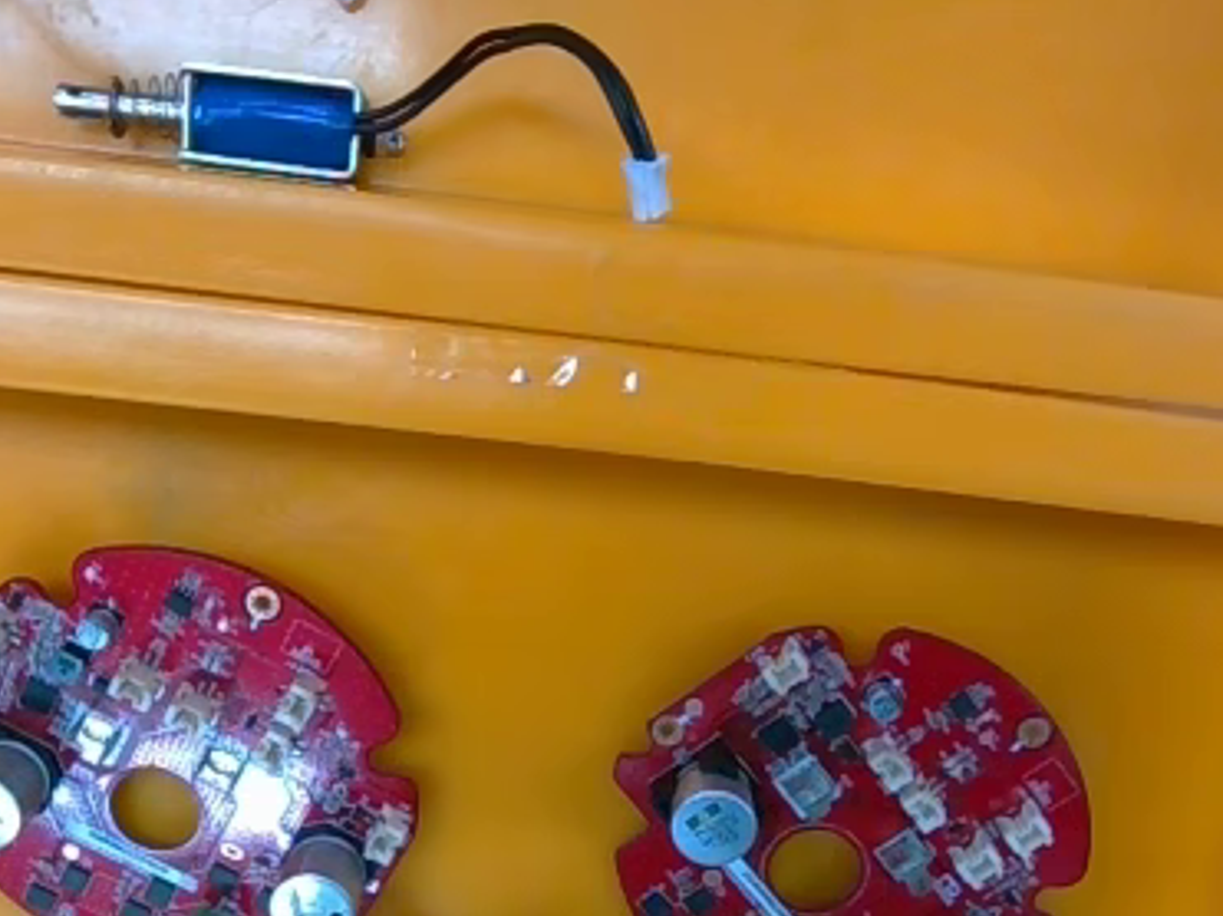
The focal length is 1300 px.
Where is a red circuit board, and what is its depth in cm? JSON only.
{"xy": [964, 749], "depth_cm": 24.7}
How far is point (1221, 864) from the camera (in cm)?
26.9
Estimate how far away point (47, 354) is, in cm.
17.3
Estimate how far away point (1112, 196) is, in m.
0.235
